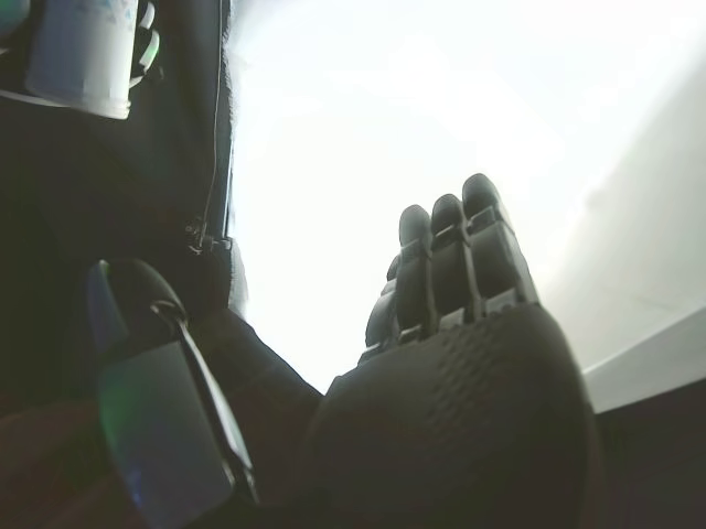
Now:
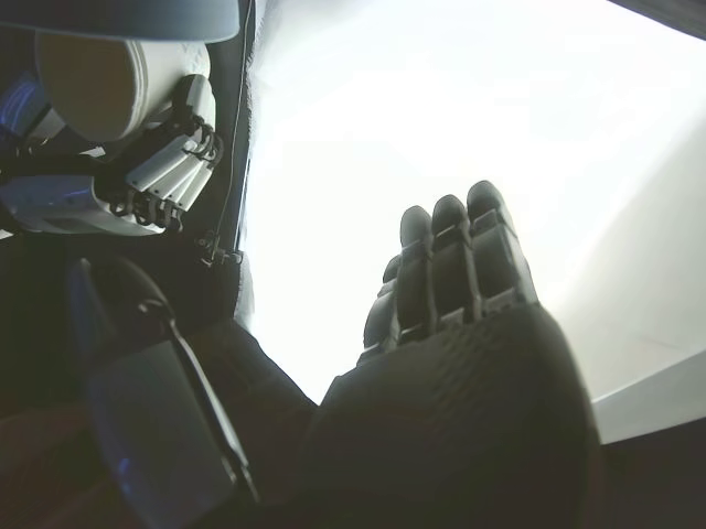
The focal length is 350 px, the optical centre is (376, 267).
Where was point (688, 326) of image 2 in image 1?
[684, 285]
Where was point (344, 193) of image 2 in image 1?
[329, 170]
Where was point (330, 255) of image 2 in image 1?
[319, 235]
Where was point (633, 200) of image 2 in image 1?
[624, 154]
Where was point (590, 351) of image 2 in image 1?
[584, 317]
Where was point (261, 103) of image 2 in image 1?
[241, 80]
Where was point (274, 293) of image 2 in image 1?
[266, 279]
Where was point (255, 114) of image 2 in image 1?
[235, 93]
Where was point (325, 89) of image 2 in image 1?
[304, 62]
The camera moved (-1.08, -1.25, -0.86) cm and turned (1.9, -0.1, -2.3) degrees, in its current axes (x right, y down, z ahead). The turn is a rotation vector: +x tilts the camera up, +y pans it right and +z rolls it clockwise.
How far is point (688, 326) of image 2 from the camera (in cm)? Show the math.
In image 1: (684, 285)
Lens distortion: too large to triangulate
Depth by eye ≈ 21.6 cm
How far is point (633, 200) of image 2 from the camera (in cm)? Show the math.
In image 1: (624, 154)
Lens distortion: too large to triangulate
Depth by eye ≈ 21.7 cm
